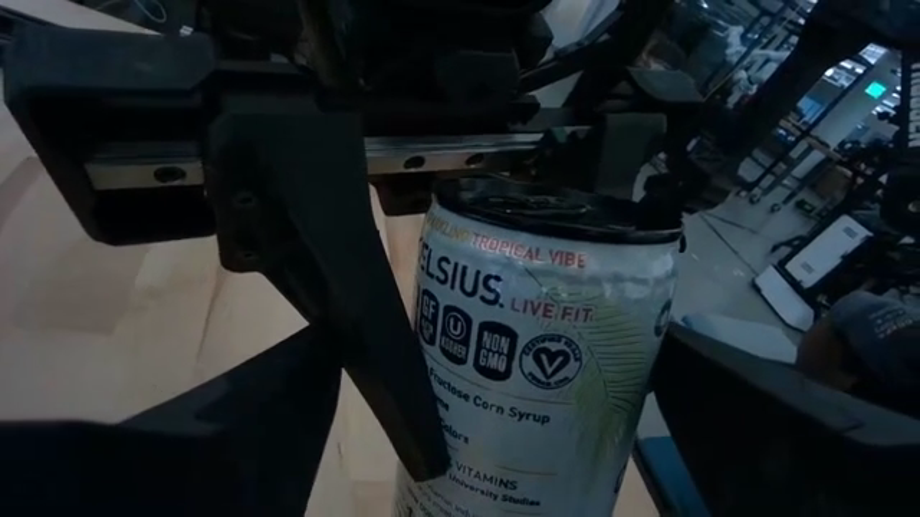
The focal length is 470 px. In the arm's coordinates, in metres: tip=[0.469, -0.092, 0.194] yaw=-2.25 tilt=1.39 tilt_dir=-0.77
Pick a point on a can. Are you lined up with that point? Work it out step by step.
Can: at (539, 358)
Spot straight below the gripper: (506, 343)
Gap right in the picture ≈ -0.002 m
Gap up in the picture ≈ -0.021 m
Picture right, in the arm's axes = (cos(yaw), sin(yaw)) = (cos(-2.25), sin(-2.25)) = (-0.628, -0.778)
Picture up, in the arm's axes = (-sin(yaw), cos(yaw)) = (0.778, -0.628)
Move = gap right × picture right + gap up × picture up = -0.002 × (-0.628, -0.778) + (-0.021) × (0.778, -0.628) = (-0.015, 0.015) m
Target = tip + move = (0.469, -0.092) + (-0.015, 0.015) = (0.454, -0.077) m
Distance to move = √((-0.015)² + 0.015²) = 0.021 m
Lined up (within 0.02 m)? 0.021 ≥ 0.02, so no
